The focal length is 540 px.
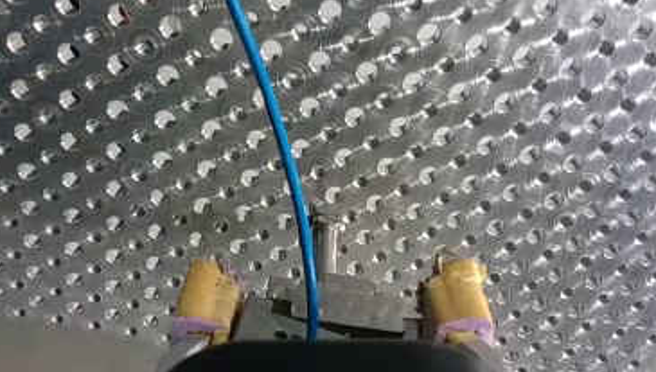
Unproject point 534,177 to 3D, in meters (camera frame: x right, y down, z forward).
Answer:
(0.097, -0.004, 0.255)

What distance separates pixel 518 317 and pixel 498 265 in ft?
0.131

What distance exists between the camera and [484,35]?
223 mm

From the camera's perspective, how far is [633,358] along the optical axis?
0.312m

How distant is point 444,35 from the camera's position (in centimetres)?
22.3

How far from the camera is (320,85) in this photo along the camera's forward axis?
234mm

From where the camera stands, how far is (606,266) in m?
0.280

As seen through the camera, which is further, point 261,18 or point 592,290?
point 592,290

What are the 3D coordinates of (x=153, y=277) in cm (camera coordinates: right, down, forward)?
(-9.3, 4.9, 28.7)

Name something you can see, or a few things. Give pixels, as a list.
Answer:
- blue cable (284, 141)
- small metal block (356, 295)

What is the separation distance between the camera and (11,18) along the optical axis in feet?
0.727

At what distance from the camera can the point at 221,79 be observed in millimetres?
233

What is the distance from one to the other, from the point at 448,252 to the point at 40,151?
0.203 meters

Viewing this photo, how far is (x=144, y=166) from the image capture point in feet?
0.835

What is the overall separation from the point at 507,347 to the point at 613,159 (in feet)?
0.408

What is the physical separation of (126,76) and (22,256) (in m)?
0.120
